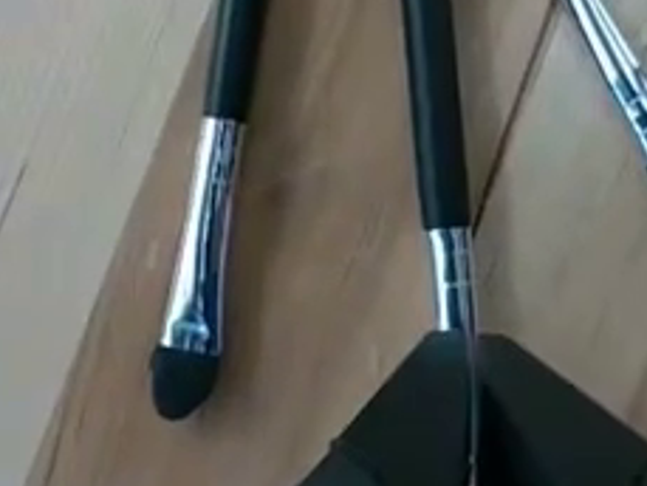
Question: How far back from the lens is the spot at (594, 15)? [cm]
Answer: The camera is 11.7cm from the spot at (594, 15).

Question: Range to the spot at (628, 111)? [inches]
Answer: About 4.6in.

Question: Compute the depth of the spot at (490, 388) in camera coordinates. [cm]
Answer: 8.9cm from the camera.

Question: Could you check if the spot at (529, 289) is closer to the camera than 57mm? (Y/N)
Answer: N.

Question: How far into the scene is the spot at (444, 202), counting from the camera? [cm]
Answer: Depth: 11.7cm.

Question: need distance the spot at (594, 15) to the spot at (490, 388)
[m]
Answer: ~0.056m

